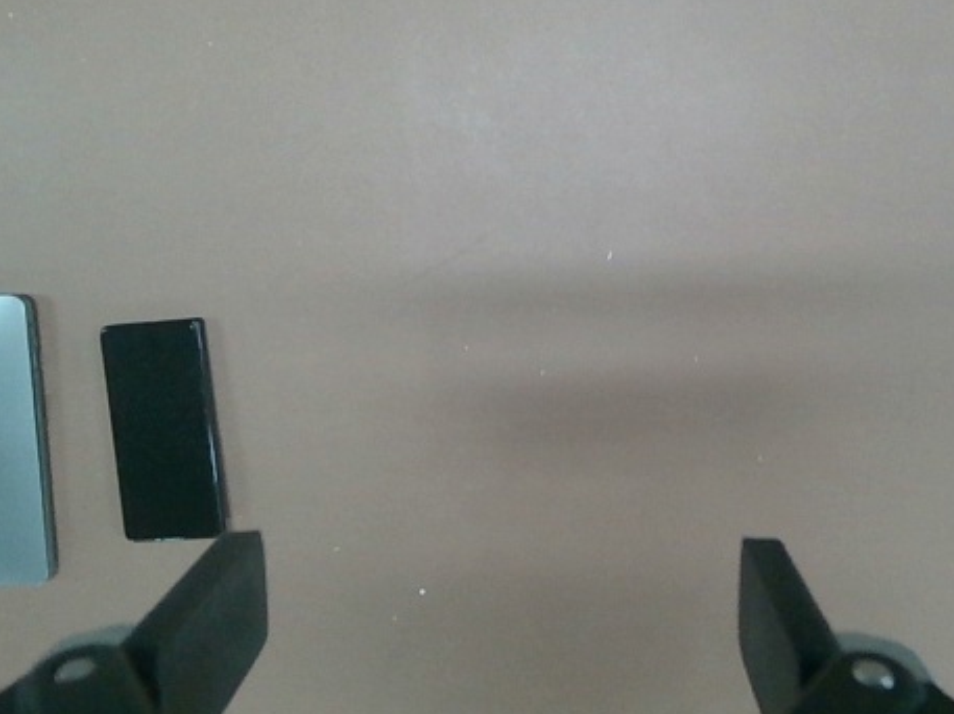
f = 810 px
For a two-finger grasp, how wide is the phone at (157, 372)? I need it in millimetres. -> About 75 millimetres, judging by the image.
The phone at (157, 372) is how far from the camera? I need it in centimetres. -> It's roughly 56.3 centimetres from the lens.
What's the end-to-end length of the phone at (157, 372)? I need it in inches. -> Somewhere around 6.1 inches.
